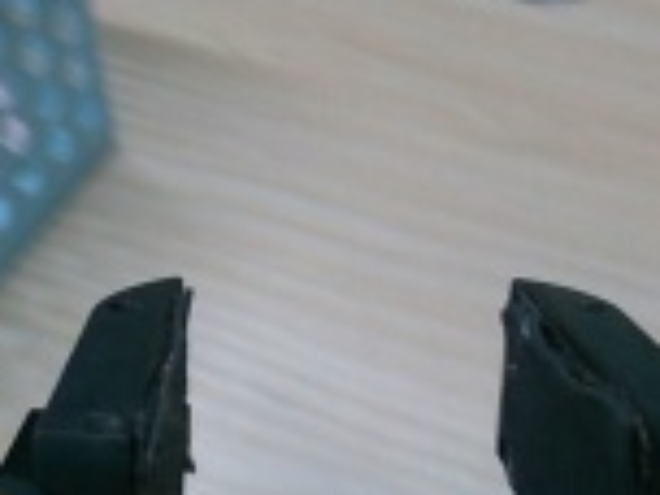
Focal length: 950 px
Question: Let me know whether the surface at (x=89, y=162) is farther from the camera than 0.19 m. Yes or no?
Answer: yes

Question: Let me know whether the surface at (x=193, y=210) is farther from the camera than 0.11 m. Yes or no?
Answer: yes

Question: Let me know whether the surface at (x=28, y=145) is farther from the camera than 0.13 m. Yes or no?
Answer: yes

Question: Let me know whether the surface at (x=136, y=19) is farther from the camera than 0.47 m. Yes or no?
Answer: no

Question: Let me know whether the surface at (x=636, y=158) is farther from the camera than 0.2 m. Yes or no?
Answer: yes

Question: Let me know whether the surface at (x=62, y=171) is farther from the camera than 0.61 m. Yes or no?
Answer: no

